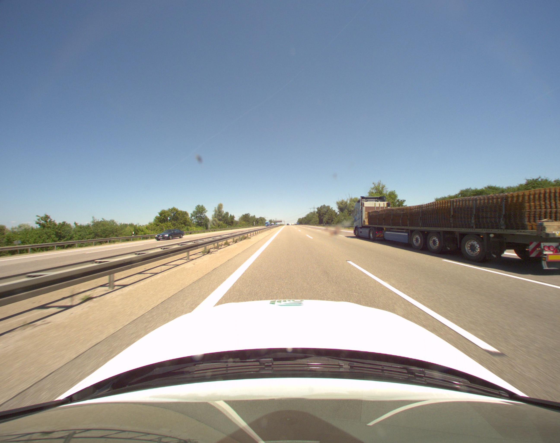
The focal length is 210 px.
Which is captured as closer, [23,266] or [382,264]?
[382,264]

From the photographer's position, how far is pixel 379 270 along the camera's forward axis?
6.48 metres

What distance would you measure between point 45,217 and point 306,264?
31491mm

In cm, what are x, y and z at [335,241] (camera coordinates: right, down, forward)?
(407, 164, 1652)

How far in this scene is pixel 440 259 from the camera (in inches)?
326

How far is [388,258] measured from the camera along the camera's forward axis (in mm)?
8596

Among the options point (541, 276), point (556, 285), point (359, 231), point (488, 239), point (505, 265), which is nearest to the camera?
point (556, 285)

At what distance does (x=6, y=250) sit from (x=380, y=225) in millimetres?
29236

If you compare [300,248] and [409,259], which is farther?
[300,248]

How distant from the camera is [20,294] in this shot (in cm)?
315

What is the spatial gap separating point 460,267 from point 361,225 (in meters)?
12.6

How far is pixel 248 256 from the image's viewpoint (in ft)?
30.9

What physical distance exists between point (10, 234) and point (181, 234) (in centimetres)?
1567

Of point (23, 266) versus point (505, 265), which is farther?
point (23, 266)

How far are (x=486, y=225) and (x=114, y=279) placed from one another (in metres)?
11.6

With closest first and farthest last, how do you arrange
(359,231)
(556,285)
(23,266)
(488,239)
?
(556,285) < (488,239) < (23,266) < (359,231)

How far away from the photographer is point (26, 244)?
768 inches

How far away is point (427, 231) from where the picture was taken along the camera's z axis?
1041 centimetres

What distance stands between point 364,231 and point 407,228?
22.3ft

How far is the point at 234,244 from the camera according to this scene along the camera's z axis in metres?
15.1

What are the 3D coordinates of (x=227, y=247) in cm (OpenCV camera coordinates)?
(-375, 175, 1387)

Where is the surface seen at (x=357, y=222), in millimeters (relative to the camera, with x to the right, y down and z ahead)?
(7282, 214, 20818)

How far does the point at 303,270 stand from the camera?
261 inches
